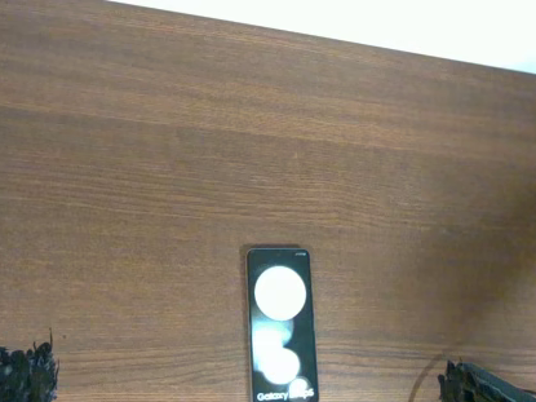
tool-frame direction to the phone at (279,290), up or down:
down
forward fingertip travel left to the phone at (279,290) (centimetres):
30.6
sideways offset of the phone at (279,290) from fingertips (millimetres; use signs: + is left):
-25
